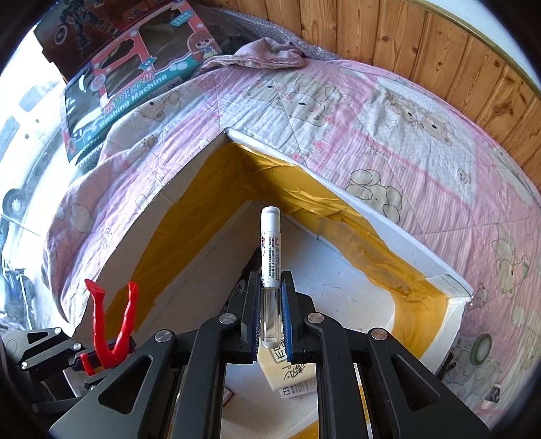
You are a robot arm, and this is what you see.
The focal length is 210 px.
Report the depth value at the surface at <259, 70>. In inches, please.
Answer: About 14.5 inches from the camera.
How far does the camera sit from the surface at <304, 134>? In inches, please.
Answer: Its depth is about 11.4 inches.
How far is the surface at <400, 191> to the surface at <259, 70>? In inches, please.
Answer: Around 14.9 inches.
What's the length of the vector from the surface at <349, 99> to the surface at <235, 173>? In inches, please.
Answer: Looks like 10.9 inches.
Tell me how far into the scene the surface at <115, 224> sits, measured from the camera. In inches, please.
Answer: 11.2 inches or so.
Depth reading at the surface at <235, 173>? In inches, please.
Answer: The camera is 7.5 inches from the surface at <235, 173>.
